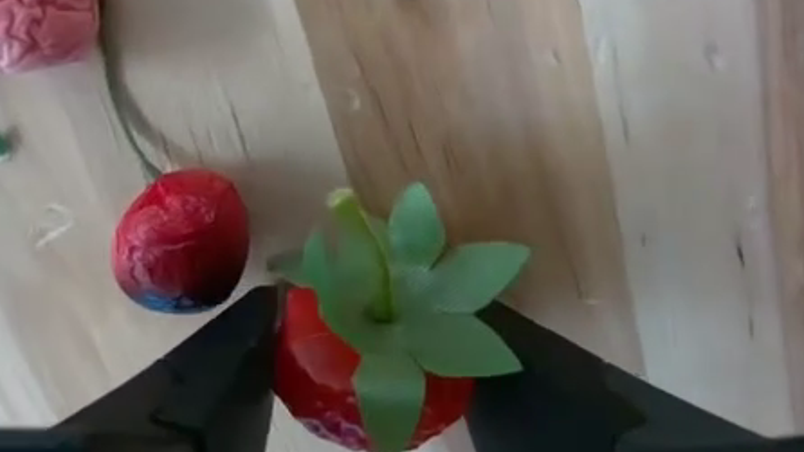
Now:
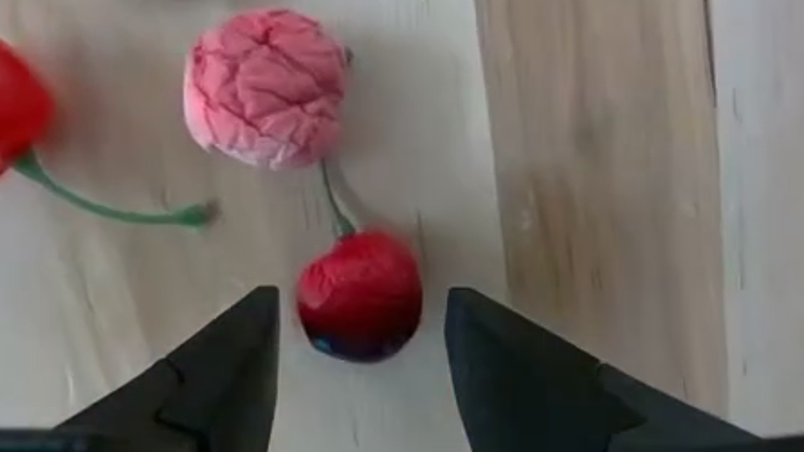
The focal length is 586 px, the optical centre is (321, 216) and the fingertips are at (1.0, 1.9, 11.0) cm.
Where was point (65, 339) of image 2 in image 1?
out of view
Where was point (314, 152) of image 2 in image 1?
[47, 47]
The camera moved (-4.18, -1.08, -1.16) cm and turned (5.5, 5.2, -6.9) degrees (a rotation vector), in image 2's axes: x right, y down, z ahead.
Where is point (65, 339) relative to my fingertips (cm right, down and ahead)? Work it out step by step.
Match in image 1: out of view, so can't triangulate
Depth by eye ≈ 11.6 cm
Right of the camera = (x - centre x) · depth / focal length = (65 - 321) · 11.6 / 586 = -5.1 cm
Down from the camera = (y - centre y) · depth / focal length = (339 - 216) · 11.6 / 586 = 2.4 cm
Offset = (right, down, depth) - fingertips = (-5.1, 2.4, 11.6) - (1.0, 1.9, 11.0) = (-6.1, 0.5, 0.6) cm
Would closing now pinch that exact spot? no
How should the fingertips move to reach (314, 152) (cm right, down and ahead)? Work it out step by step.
Match in image 1: (47, 47)
Lens distortion: small
Without the rotation = (47, 47) rotated by (-5.5, -5.2, 6.9) degrees = (7, 65)
Shift in x = 7 - 314 = -307 px
Pixels from centre = 7 - 321 = -314 px
Depth = (focal length · move right - pixels from centre · move ahead) / shift = (586 · (-4.18) - (-314) · (-1.16)) / (-307) = (-2449.48 - 364.24) / (-307) = -2813.72 / (-307) = 9.2 cm
Right of the camera = (x - centre x) · depth / focal length = (314 - 321) · 9.2 / 586 = -0.1 cm
Down from the camera = (y - centre y) · depth / focal length = (152 - 216) · 9.2 / 586 = -1.0 cm
Offset = (right, down, depth) - fingertips = (-0.1, -1.0, 9.2) - (1.0, 1.9, 11.0) = (-1.1, -2.9, -1.8) cm
Would closing now pinch that exact spot? no
